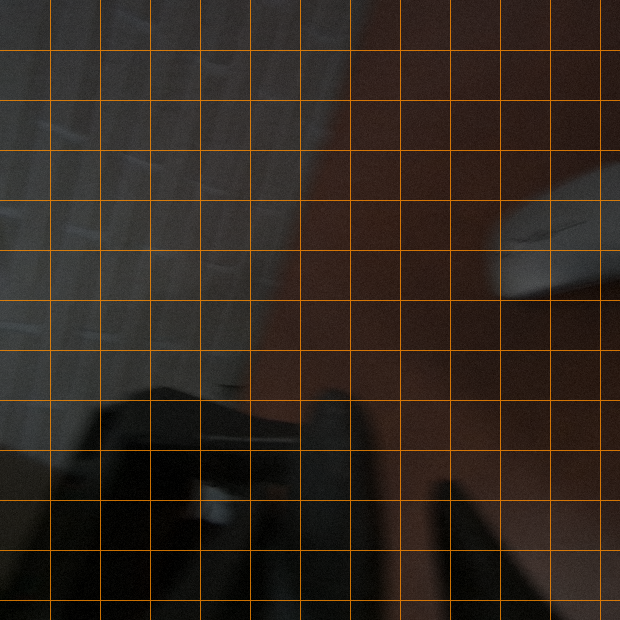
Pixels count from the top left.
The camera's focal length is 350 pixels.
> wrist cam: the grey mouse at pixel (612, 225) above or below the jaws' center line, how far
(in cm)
3.9 up
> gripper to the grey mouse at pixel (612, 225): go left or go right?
right
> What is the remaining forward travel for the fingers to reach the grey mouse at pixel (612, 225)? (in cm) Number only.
12.5
